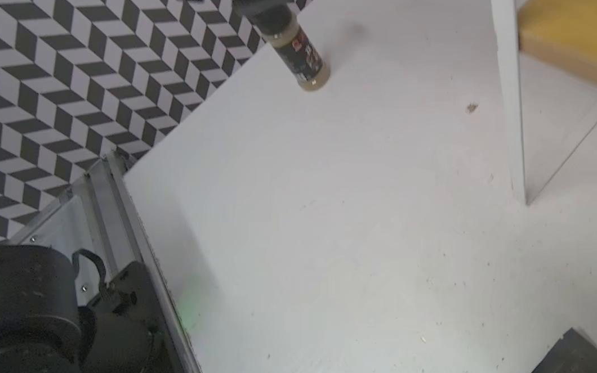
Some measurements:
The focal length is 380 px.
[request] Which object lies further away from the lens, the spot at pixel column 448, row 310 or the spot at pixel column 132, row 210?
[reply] the spot at pixel column 132, row 210
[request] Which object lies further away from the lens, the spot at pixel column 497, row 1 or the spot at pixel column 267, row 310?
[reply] the spot at pixel column 267, row 310
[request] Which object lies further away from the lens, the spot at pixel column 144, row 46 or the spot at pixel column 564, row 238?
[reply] the spot at pixel column 144, row 46
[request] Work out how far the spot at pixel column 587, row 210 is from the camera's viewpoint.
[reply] 9.2 inches
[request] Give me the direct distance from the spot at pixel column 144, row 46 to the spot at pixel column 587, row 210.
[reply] 20.6 inches
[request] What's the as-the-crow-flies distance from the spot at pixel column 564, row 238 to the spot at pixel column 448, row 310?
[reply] 3.8 inches
